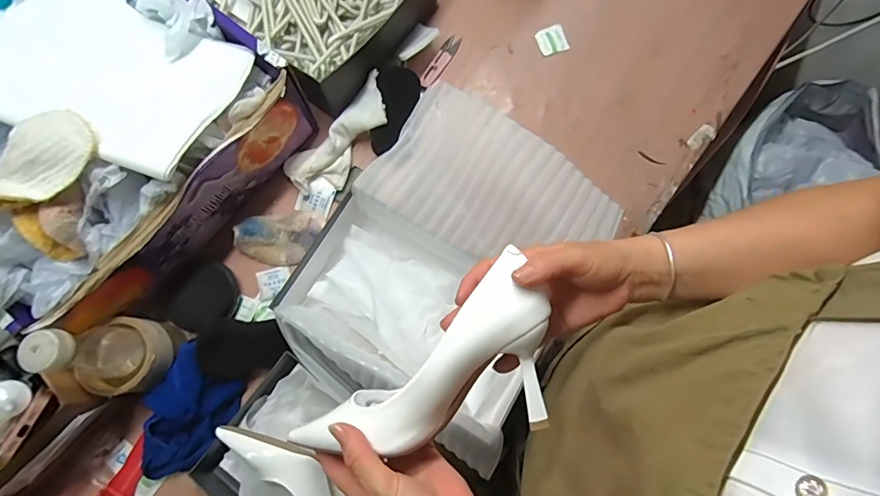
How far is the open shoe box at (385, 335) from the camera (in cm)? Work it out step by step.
Edge pixels: (296, 270), (514, 403)
True size ~ 31.0 cm
Size in the image = sqrt((514 - 296)**2 + (403 - 270)**2) = 255 px
Focal length ~ 450 px
Depth = focal length * true size / size in the image = 450 * 31.0 / 255 = 54.7 cm
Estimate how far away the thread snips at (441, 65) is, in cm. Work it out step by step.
Edge pixels: (458, 37), (423, 87)
True size ~ 9.3 cm
Size in the image = sqrt((458 - 423)**2 + (87 - 37)**2) = 61 px
Depth = focal length * true size / size in the image = 450 * 9.3 / 61 = 68.6 cm
